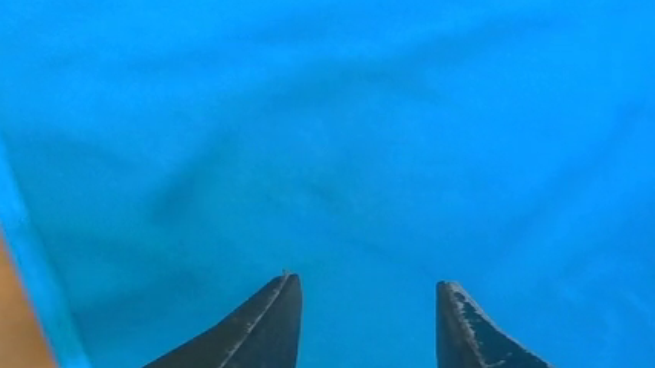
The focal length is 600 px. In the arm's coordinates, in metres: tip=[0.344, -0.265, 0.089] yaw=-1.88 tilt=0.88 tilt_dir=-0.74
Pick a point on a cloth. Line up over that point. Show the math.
Cloth: at (531, 66)
Where the gripper would land: (276, 248)
Error right in the image: about 0.117 m
Error up in the image: about 0.074 m
Image right, in the arm's axes = (cos(yaw), sin(yaw)) = (cos(-1.88), sin(-1.88)) = (-0.304, -0.953)
Image up, in the arm's axes = (-sin(yaw), cos(yaw)) = (0.953, -0.304)
Move = error right * image right + error up * image up = 0.117 * (-0.304, -0.953) + 0.074 * (0.953, -0.304) = (0.035, -0.134) m
Goal = tip + move = (0.344, -0.265) + (0.035, -0.134) = (0.379, -0.399) m
Distance to move = sqrt(0.035^2 + (-0.134)^2) = 0.138 m
Lined up to begin with (within 0.02 m)? 0.138 >= 0.02, so no
